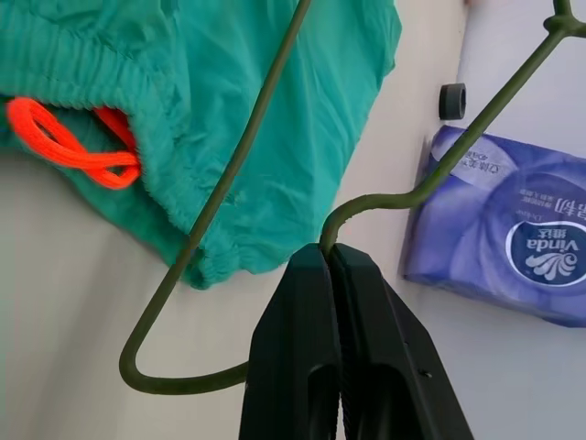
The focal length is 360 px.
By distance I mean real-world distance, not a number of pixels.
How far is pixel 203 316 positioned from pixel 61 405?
7.5 cm

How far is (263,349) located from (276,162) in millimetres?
165

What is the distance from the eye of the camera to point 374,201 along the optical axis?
0.328 feet

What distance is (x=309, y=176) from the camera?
227 mm

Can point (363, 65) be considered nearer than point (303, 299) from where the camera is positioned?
No

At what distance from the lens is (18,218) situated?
0.390 feet

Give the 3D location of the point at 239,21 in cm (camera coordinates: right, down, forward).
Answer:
(-2.6, -10.2, 18.2)

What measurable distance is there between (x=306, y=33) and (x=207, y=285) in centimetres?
17.3

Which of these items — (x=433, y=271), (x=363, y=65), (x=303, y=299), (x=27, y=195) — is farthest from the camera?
(x=433, y=271)

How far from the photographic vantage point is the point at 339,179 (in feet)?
0.958

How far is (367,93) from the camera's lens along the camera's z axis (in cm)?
32.6

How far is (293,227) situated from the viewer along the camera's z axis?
0.221m

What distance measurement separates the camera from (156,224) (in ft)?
0.529

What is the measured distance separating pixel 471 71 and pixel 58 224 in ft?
2.626

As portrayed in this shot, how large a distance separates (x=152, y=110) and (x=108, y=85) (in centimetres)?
1.8

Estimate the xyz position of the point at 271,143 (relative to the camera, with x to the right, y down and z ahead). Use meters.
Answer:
(-0.011, -0.047, 0.217)

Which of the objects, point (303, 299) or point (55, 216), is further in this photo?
point (55, 216)

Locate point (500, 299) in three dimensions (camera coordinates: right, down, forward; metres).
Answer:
(0.287, 0.106, 0.486)

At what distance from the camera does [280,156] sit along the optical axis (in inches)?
8.64

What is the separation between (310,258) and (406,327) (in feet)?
0.088

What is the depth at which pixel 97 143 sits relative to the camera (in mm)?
126

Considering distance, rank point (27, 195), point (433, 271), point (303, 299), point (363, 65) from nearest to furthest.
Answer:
point (303, 299)
point (27, 195)
point (363, 65)
point (433, 271)

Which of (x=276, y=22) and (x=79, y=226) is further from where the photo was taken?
(x=276, y=22)
